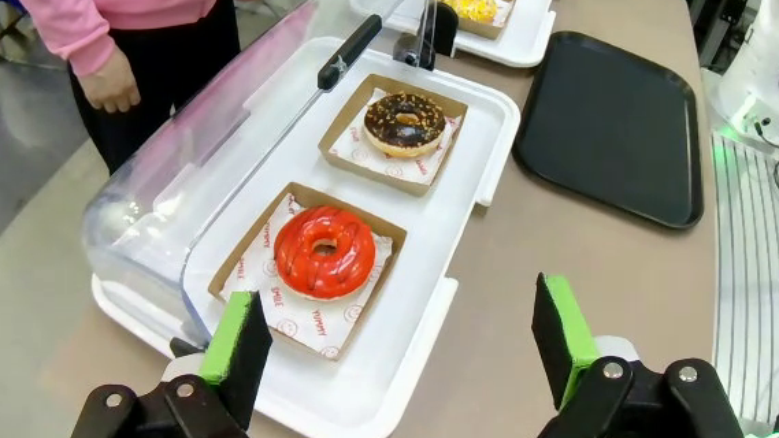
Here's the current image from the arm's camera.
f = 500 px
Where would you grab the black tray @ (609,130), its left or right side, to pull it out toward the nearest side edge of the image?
right
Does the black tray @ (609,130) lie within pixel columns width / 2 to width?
yes
